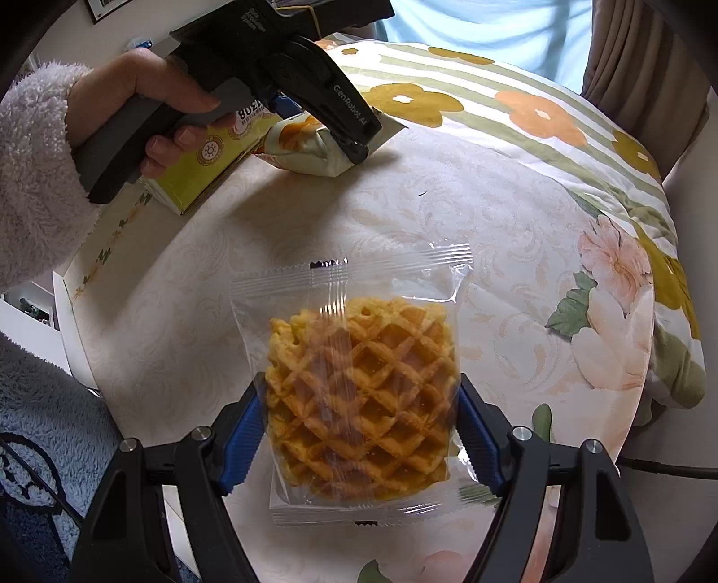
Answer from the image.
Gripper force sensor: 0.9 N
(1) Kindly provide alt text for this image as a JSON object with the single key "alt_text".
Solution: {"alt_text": "A plastic-wrapped waffle between the jaws of a gripper over a floral-patterned table, with a second hand-held gripper in the background."}
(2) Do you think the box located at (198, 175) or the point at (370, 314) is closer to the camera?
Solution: The point at (370, 314)
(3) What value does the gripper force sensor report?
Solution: 0.9 N
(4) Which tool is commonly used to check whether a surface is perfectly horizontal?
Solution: A spirit level
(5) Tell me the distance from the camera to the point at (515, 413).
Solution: About 5.5 inches
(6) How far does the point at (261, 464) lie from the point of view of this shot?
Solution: About 5.6 inches
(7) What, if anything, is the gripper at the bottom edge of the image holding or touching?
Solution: It is holding a waffle sealed in a clear wrapper.
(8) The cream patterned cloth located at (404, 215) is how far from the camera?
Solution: About 7.8 inches
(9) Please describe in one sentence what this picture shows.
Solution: A gripper is positioned around a waffle in clear packaging above a table with a floral covering, while a person's hand holds another gripping device near a small packet and a yellow-green box.
